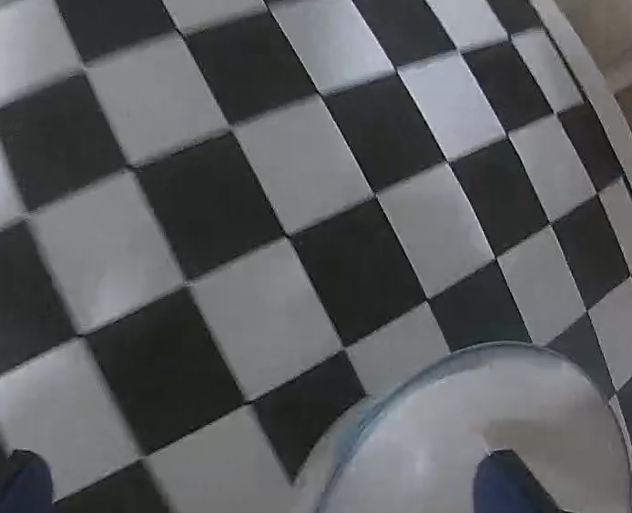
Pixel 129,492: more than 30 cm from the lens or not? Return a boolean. false
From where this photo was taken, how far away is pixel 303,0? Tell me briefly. The z-distance from the camera to pixel 303,0 is 0.197 m.
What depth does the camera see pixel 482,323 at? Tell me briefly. Pixel 482,323 sits 0.197 m from the camera.
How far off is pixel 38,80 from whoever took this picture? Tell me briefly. From where the picture was taken, pixel 38,80 is about 0.159 m away.
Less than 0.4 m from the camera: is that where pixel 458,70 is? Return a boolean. true
